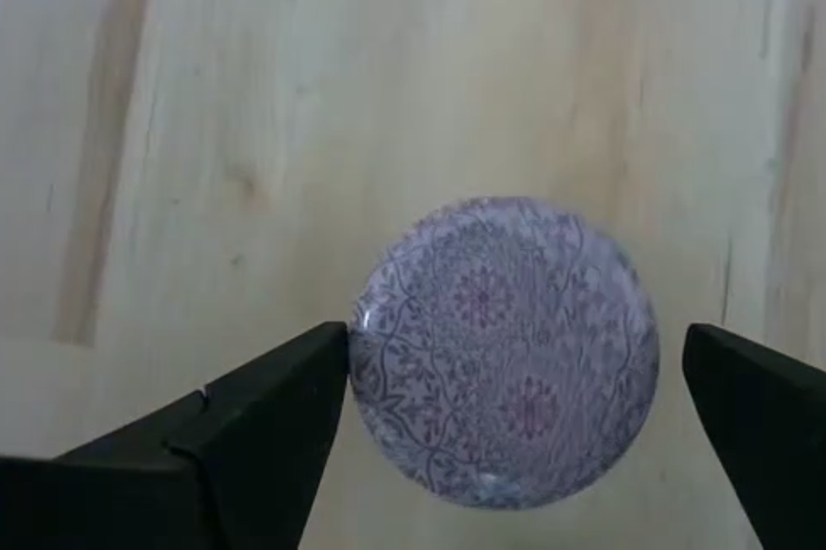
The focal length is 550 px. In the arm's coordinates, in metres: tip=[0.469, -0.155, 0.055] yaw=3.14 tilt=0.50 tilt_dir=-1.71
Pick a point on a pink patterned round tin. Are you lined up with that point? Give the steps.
Pink patterned round tin: at (505, 347)
Spot straight below the gripper: (521, 346)
Error right in the picture ~ -0.004 m
Error up in the picture ~ 0.000 m
Picture right, in the arm's axes = (cos(yaw), sin(yaw)) = (cos(3.14), sin(3.14)) = (-1.000, 0.002)
Picture up, in the arm's axes = (-sin(yaw), cos(yaw)) = (-0.002, -1.000)
Move = error right * picture right + error up * picture up = -0.004 * (-1.000, 0.002) + 0.000 * (-0.002, -1.000) = (0.004, 0.000) m
New position = tip + move = (0.469, -0.155) + (0.004, 0.000) = (0.473, -0.155) m
Length of the move = sqrt(0.004**2 + 0.000**2) = 0.004 m
Lined up (within 0.02 m)? 0.004 < 0.02, so yes
